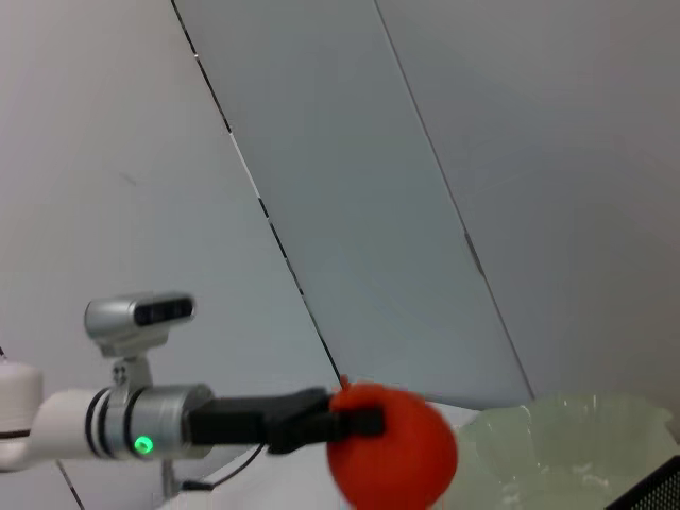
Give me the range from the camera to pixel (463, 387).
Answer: Pixel (463, 387) sits about 30.5 in away.
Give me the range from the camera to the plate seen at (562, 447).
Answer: The plate seen at (562, 447) sits about 22.6 in away.
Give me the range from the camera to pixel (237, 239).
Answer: Pixel (237, 239) sits about 37.5 in away.
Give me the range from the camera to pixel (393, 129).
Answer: Pixel (393, 129) sits about 26.5 in away.
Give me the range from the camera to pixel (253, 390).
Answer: Pixel (253, 390) sits about 37.6 in away.
